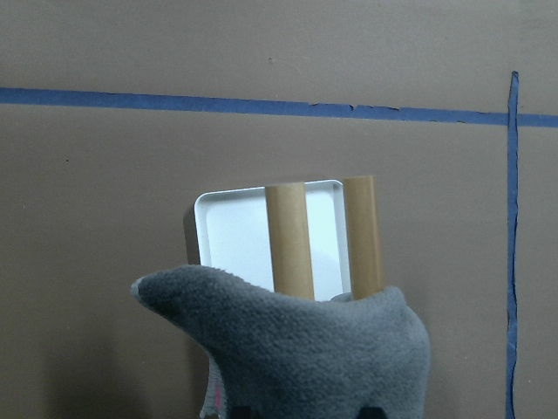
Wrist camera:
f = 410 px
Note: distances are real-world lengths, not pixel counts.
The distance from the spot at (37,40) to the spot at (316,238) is 221 millimeters.
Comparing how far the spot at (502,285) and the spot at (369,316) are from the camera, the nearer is the spot at (369,316).
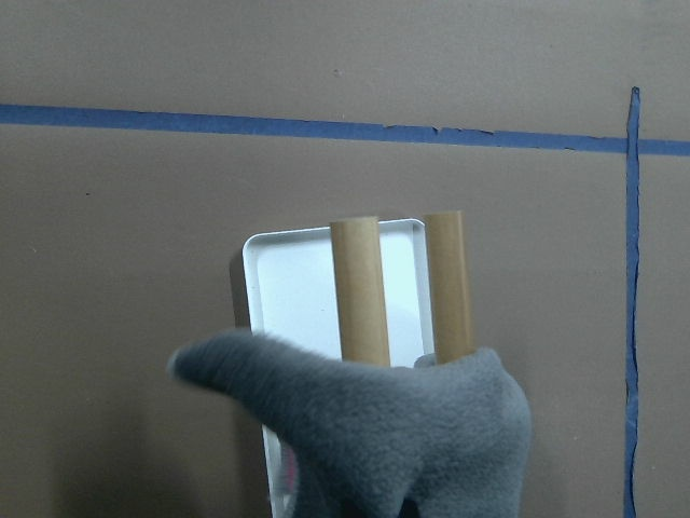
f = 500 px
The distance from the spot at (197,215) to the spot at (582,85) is 248 millimeters.
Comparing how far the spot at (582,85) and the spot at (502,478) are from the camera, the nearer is the spot at (502,478).
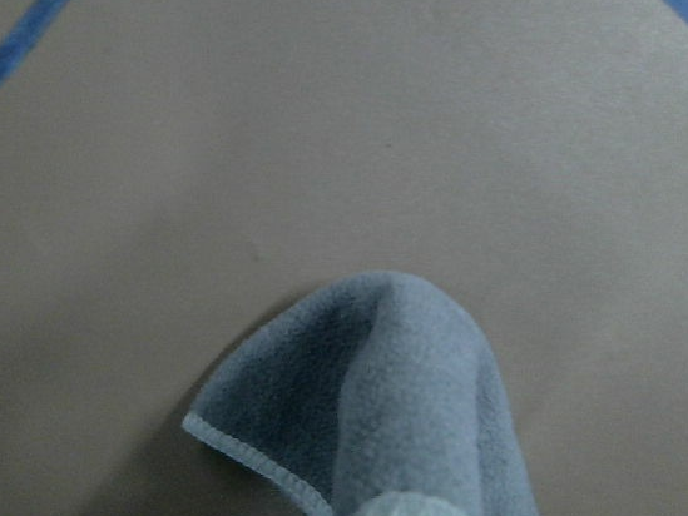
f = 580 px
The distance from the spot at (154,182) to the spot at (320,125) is 60 millimeters.
